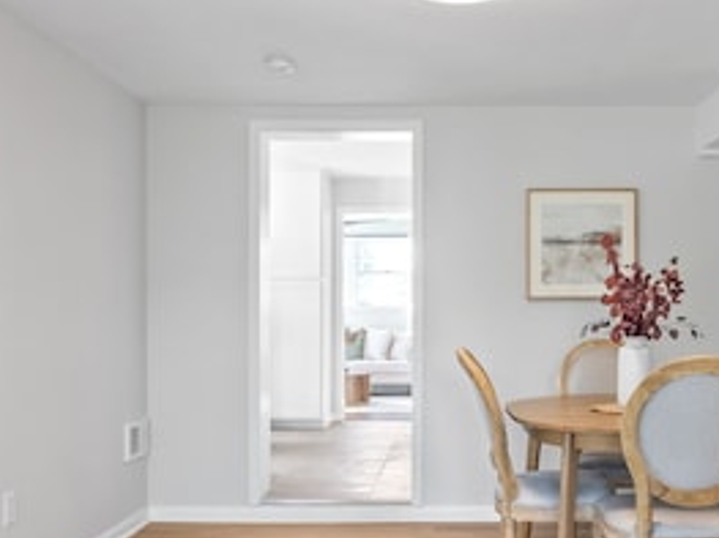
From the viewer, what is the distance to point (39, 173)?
352 centimetres

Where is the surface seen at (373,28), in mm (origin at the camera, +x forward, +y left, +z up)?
(3405, -71, 971)

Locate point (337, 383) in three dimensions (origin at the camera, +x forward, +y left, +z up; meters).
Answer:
(8.09, 0.19, -1.15)

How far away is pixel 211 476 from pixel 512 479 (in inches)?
85.3

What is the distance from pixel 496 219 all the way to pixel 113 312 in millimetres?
2073

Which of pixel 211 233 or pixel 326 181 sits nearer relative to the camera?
pixel 211 233

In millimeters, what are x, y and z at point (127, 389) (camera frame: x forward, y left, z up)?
(4392, 1192, -641)

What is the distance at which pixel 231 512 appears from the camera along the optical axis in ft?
15.0

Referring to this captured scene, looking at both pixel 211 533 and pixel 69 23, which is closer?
pixel 69 23

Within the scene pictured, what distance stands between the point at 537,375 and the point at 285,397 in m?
3.90

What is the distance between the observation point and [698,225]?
14.6 ft

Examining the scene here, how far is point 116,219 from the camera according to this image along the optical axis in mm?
4304

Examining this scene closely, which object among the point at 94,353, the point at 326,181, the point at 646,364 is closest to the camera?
the point at 646,364

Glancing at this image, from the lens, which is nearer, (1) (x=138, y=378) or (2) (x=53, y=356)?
(2) (x=53, y=356)

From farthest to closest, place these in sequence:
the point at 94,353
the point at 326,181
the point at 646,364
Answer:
the point at 326,181 > the point at 94,353 > the point at 646,364

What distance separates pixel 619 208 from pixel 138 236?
2647 millimetres

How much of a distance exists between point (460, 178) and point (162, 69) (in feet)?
5.35

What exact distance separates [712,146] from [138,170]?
10.2 ft

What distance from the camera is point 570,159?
4.53 metres

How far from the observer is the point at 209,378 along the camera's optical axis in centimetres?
464

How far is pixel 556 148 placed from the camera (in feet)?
14.9

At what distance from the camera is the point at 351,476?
5485mm

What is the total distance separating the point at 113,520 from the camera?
4.17m
